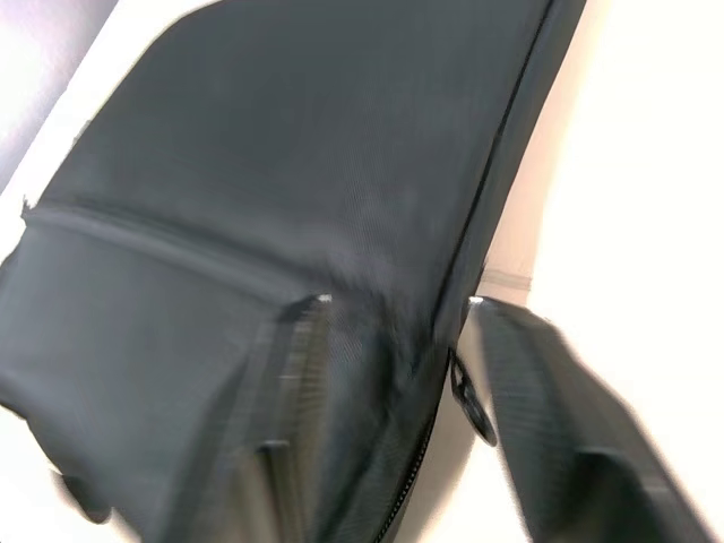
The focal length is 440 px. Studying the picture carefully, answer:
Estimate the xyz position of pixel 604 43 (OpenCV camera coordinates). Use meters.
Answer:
(0.090, -0.084, 0.162)

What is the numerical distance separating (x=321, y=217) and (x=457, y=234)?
4.2cm

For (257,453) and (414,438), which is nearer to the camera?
(257,453)

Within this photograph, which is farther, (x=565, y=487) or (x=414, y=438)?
(x=414, y=438)

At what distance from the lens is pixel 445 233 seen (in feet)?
0.388

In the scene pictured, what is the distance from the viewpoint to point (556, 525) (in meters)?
0.064

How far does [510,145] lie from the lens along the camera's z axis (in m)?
0.124

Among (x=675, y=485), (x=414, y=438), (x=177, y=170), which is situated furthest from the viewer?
(x=177, y=170)

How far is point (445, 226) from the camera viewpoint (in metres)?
0.119

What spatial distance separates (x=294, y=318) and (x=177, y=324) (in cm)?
8.1

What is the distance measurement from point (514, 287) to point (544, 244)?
1.8cm

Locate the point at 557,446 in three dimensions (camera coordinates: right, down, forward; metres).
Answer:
(0.028, 0.025, 0.062)

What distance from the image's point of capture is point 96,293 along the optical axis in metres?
0.167

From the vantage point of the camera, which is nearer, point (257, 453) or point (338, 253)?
point (257, 453)

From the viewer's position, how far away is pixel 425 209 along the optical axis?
0.124 meters

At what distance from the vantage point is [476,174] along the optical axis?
12.4 cm

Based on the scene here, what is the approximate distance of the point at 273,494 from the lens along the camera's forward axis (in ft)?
0.199

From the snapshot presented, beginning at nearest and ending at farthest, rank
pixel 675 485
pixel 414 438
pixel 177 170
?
pixel 675 485
pixel 414 438
pixel 177 170

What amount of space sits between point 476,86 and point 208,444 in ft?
0.390

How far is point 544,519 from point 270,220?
0.108 m

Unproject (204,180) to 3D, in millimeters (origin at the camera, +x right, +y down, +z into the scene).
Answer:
(-56, -32, 157)

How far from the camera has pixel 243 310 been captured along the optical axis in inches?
5.11

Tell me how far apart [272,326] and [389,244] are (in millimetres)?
39
